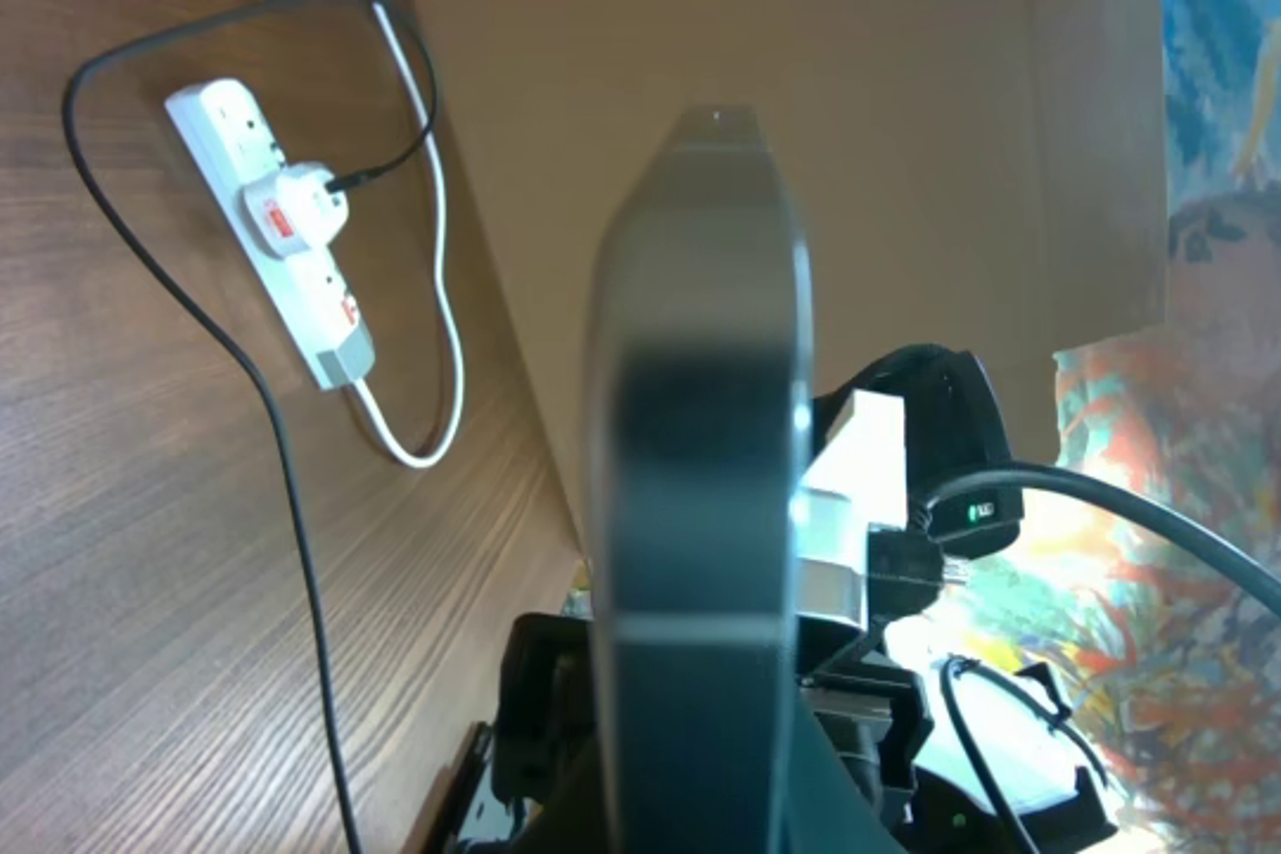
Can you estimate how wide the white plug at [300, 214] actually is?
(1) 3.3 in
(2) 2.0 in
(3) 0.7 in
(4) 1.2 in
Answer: (2) 2.0 in
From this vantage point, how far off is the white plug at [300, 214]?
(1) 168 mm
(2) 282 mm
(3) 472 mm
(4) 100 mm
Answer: (3) 472 mm
